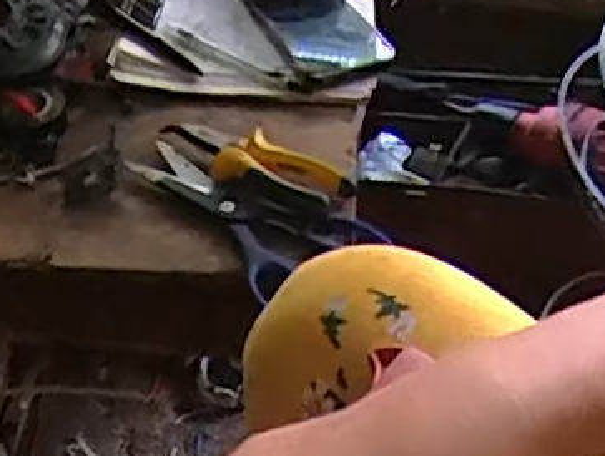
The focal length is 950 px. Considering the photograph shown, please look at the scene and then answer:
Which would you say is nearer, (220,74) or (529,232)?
(220,74)

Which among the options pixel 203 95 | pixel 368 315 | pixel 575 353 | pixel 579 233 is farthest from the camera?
pixel 579 233

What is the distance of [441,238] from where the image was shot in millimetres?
1043

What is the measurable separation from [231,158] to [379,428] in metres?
0.45

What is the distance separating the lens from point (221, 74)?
0.78 m

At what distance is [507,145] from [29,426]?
0.58m

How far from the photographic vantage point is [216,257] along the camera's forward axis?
0.63 metres

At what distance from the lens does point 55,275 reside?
640 millimetres

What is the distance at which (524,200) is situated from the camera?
983 mm

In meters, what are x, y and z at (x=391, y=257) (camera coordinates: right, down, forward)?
(0.038, 0.013, 0.410)

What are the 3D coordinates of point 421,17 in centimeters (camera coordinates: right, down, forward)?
(14.5, -25.8, 120.0)

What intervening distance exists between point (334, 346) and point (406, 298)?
0.117ft

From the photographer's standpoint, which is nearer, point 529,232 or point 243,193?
point 243,193

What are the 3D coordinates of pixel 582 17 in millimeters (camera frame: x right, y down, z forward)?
(339, -254, 1194)

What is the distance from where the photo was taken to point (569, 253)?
40.06 inches

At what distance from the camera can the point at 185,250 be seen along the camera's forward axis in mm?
641

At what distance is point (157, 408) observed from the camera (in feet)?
3.14

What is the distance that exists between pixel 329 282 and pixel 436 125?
2.437ft

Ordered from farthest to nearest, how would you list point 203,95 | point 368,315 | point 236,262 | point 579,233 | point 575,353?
point 579,233, point 203,95, point 236,262, point 368,315, point 575,353

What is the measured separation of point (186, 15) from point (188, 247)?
0.893 feet

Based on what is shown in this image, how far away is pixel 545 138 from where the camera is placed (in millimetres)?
1027

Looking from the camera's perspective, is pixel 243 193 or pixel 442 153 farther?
pixel 442 153

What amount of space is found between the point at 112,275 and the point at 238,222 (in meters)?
0.09
